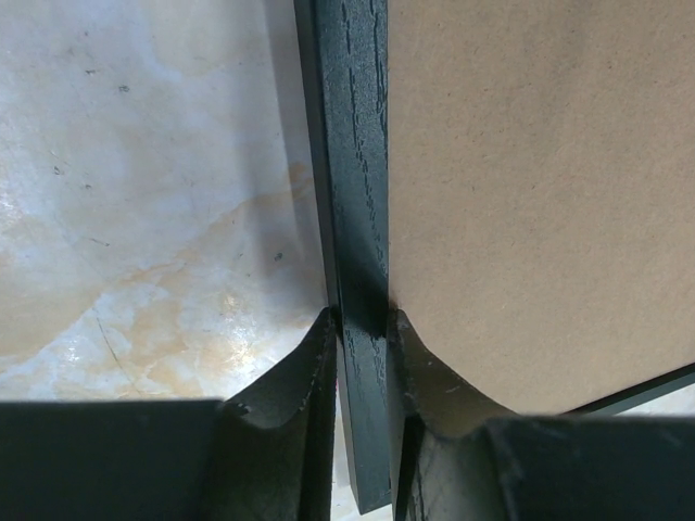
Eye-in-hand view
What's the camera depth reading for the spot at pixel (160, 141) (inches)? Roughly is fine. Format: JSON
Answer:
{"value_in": 4}
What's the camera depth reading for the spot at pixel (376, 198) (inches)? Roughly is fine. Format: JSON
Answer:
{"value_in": 5}
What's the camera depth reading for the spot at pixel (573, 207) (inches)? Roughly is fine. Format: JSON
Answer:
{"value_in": 6}
